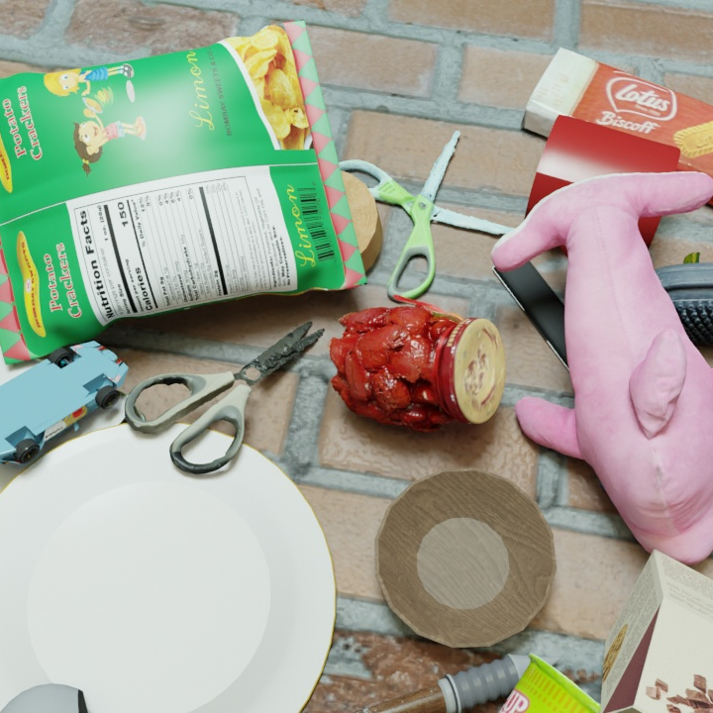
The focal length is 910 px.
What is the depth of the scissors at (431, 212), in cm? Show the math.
Edge pixels: (358, 159), (411, 299)
Actual size across the line of sight ≈ 12.0 cm
Apparent size = √((411 - 358)² + (299 - 159)²) = 150 px
Distance = focal length × actual size / apparent size = 910 × 12.0 / 150 = 72.8 cm
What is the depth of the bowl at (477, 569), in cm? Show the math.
Edge pixels: (375, 562), (556, 562)
Actual size across the line of sight ≈ 11.8 cm
Apparent size = 556 - 375 = 181 px
Distance = focal length × actual size / apparent size = 910 × 11.8 / 181 = 59.3 cm
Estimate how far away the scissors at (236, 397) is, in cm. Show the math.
Edge pixels: (124, 406), (322, 336)
Actual size across the line of sight ≈ 14.5 cm
Apparent size = √((322 - 124)² + (406 - 336)²) = 210 px
Distance = focal length × actual size / apparent size = 910 × 14.5 / 210 = 62.8 cm
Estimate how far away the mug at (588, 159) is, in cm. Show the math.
Edge pixels: (532, 182), (660, 218)
Actual size across the line of sight ≈ 10.1 cm
Apparent size = √((660 - 532)² + (218 - 182)²) = 133 px
Distance = focal length × actual size / apparent size = 910 × 10.1 / 133 = 69.1 cm
